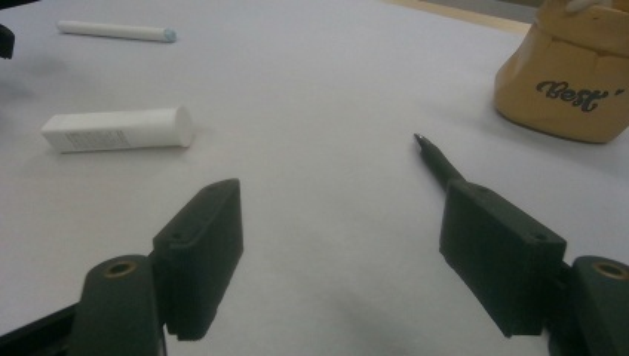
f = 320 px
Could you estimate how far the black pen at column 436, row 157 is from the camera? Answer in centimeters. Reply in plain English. The black pen at column 436, row 157 has a depth from the camera of 19.1 cm.
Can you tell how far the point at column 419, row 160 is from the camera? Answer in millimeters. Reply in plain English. The estimated depth of the point at column 419, row 160 from the camera is 202 mm.
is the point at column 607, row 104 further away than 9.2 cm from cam Yep.
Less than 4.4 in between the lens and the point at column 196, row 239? Yep.
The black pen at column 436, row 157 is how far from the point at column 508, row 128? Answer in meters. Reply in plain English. The point at column 508, row 128 and the black pen at column 436, row 157 sit about 0.073 m from each other.
